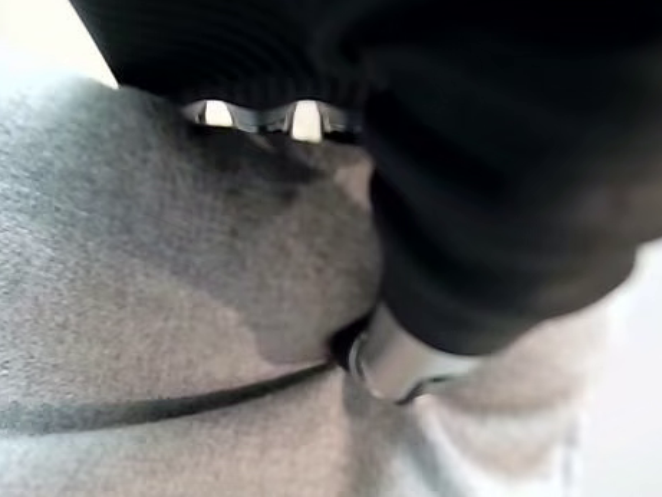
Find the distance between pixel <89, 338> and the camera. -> 8.6 cm
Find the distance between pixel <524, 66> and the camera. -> 4.9 cm
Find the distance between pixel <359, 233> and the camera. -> 10.3 cm
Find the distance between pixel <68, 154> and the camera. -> 9.6 cm
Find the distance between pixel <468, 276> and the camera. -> 7.0 cm
